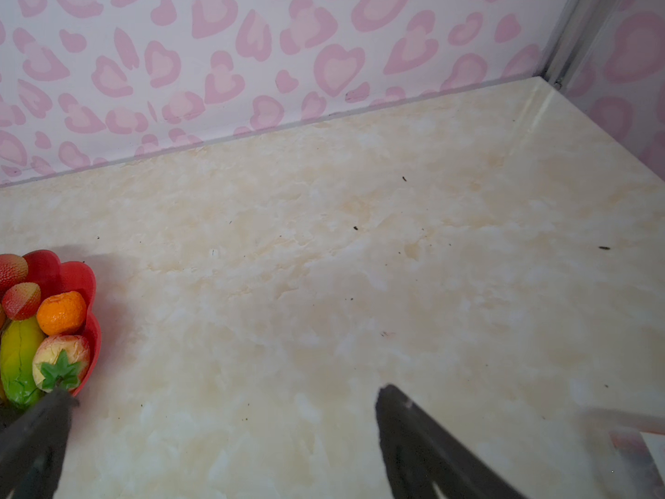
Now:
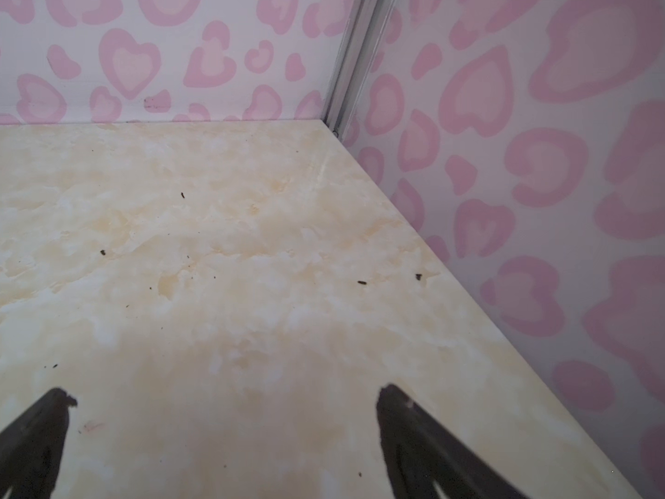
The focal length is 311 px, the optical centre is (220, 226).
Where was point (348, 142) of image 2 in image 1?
[576, 92]
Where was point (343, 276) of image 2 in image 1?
[581, 242]
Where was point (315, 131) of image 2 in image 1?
[533, 92]
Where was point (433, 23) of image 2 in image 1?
out of view
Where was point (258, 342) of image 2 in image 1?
[499, 292]
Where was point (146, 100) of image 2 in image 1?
[347, 94]
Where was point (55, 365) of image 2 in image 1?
[351, 298]
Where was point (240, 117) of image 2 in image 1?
[438, 89]
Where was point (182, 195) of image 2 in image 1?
[404, 178]
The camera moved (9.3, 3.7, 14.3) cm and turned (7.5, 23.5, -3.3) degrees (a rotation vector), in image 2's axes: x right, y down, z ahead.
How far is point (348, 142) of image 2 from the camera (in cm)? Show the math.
In image 1: (576, 92)
Lens distortion: small, but non-square pixels can throw off triangulation
Depth ≈ 47.7 cm
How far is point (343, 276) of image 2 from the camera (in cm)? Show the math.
In image 1: (581, 242)
Lens distortion: small
Without the rotation = (581, 242) rotated by (-7.5, -23.5, 3.3) degrees = (371, 286)
Shift in x = 371 − 343 = 28 px
Pixels from centre = 371 − 220 = 151 px
Depth = (focal length × move right − pixels from centre × move ahead) ÷ shift = (311 × 9.3 − 151 × 14.3) ÷ 28 = (2892.3 − 2159.3) ÷ 28 = 733 ÷ 28 = 26.2 cm
